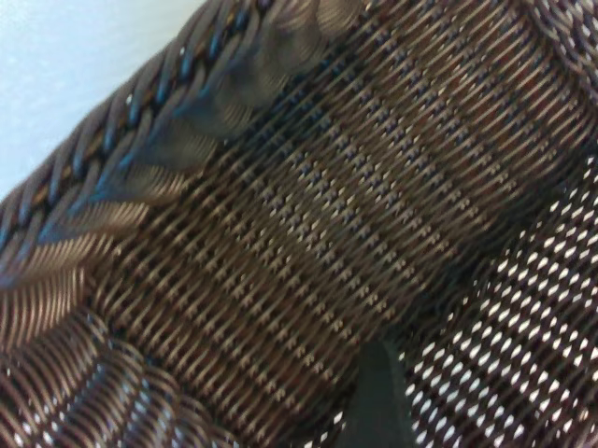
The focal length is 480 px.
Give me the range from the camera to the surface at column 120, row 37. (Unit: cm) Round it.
22 centimetres
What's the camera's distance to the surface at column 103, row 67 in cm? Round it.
22 centimetres
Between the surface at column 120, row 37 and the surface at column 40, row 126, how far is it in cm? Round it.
5 centimetres
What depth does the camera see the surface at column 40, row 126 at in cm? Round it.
22 centimetres
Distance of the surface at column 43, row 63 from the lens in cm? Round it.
22 centimetres
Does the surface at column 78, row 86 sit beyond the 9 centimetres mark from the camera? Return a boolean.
True
